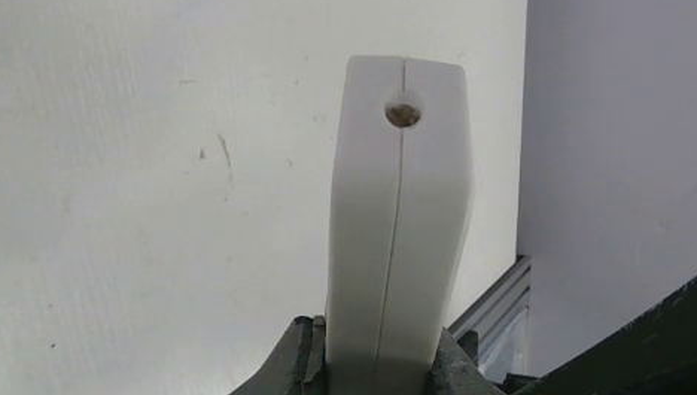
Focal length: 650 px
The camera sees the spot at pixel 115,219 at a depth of 29.2 cm.
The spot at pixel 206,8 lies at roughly 32.5 cm from the camera.
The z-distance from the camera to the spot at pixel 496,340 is 77.6 cm.
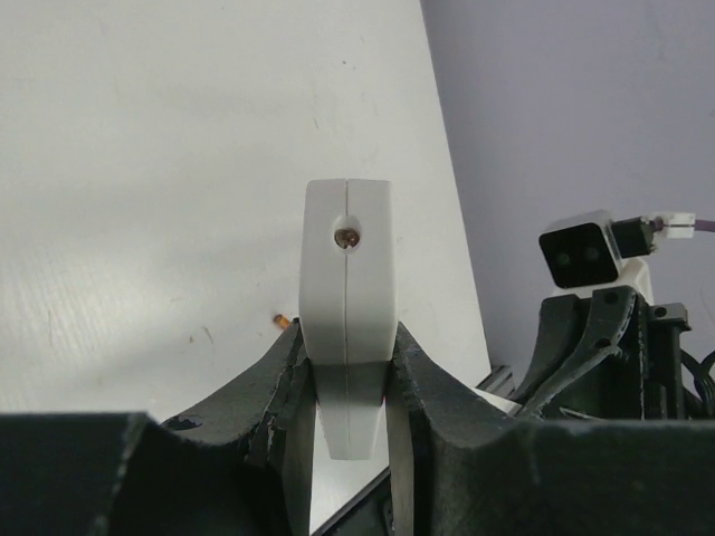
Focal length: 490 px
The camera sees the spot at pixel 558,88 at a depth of 69.3 cm.
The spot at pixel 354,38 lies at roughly 61.4 cm from the camera.
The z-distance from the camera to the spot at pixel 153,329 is 38.6 cm.
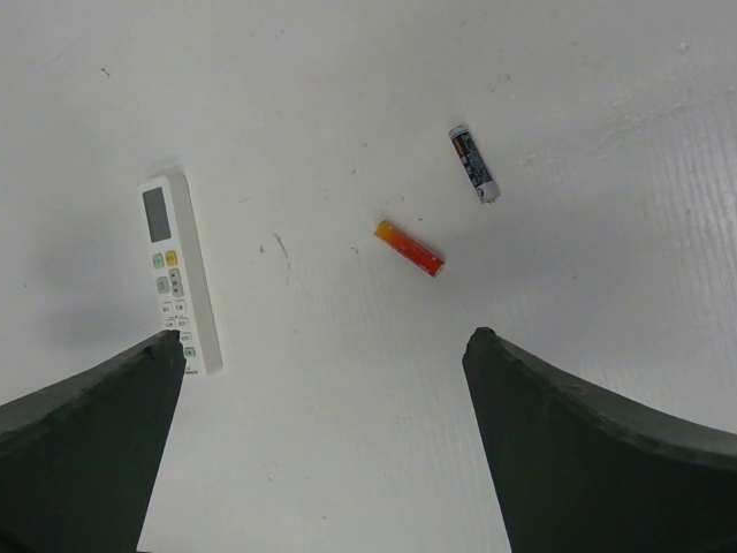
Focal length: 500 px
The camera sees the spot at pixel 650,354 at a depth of 24.7 cm.
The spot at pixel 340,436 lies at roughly 33.1 cm from the camera.
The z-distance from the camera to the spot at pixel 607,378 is 25.6 cm.
